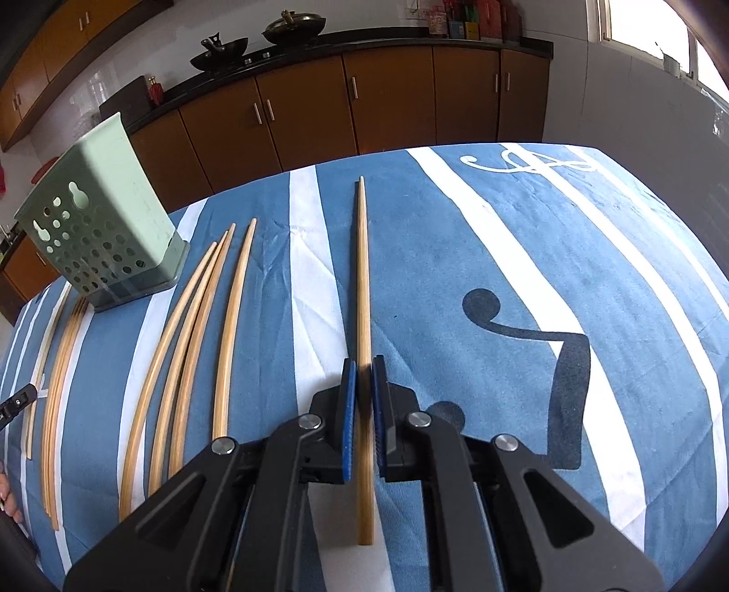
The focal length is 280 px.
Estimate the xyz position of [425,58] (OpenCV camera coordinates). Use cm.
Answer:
(27.9, -107.5, 90.8)

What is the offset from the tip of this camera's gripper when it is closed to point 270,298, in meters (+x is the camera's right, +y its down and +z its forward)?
(-0.059, -0.035, 0.039)

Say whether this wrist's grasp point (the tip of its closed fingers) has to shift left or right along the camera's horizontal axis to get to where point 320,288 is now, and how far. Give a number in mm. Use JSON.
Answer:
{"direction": "left", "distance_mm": 28}

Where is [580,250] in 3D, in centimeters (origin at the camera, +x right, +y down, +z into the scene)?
(16.4, -3.4, 16.5)

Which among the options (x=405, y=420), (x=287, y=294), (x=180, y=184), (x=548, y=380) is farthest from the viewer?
(x=180, y=184)

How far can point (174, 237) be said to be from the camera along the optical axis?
0.198 m

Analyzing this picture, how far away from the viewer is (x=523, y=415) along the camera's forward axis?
0.347 ft

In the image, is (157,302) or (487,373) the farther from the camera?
(157,302)

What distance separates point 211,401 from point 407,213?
0.185m

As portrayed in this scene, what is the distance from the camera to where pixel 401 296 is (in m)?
0.158

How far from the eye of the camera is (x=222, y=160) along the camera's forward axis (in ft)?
3.619

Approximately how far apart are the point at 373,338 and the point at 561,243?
0.159m

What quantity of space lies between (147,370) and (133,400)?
24 millimetres

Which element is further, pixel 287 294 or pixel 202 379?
pixel 287 294

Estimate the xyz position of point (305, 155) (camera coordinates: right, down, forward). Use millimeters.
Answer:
(-278, -674, 1208)

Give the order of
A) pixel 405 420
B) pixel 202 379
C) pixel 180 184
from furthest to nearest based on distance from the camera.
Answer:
pixel 180 184 → pixel 202 379 → pixel 405 420

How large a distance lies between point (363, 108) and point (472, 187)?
1.144 m

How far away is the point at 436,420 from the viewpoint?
7.7cm

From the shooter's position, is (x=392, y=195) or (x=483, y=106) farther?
(x=483, y=106)

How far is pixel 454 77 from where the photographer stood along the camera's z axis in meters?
0.993

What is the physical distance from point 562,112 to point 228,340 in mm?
1806

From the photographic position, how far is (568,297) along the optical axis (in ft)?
0.465

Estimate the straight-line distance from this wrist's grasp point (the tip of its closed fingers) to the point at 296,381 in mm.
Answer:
35

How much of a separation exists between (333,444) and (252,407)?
71 millimetres

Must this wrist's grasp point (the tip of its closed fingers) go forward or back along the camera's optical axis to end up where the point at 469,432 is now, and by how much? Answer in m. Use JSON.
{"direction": "back", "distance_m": 0.023}

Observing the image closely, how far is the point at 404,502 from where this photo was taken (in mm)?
91

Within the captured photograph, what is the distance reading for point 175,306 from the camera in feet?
0.579
